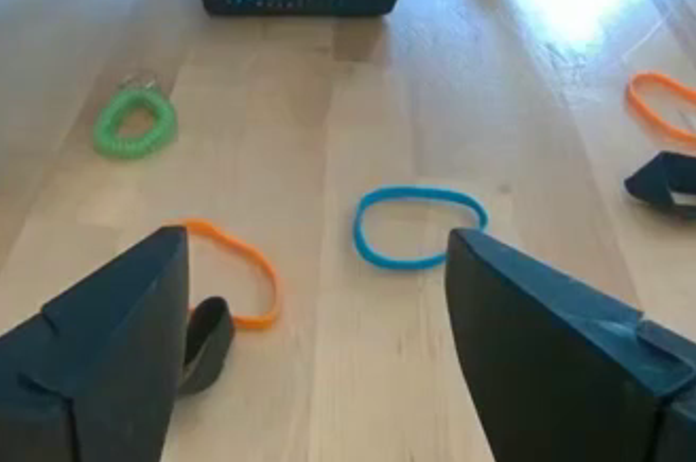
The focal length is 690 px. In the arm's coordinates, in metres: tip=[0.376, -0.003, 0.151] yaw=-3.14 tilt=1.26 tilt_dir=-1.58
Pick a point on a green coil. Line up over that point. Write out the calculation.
Green coil: at (126, 147)
Going straight down, the gripper lands: below the image
Gap right in the image ≈ -0.071 m
Gap up in the image ≈ 0.209 m
Image right, in the arm's axes = (cos(yaw), sin(yaw)) = (cos(-3.14), sin(-3.14)) = (-1.000, -0.002)
Image up, in the arm's axes = (-sin(yaw), cos(yaw)) = (0.002, -1.000)
Move = gap right × image right + gap up × image up = -0.071 × (-1.000, -0.002) + 0.209 × (0.002, -1.000) = (0.071, -0.209) m
Target = tip + move = (0.376, -0.003) + (0.071, -0.209) = (0.447, -0.212) m
Length of the move = √(0.071² + (-0.209)²) = 0.221 m
Lined up before the move (within 0.02 m)? 0.221 ≥ 0.02, so no
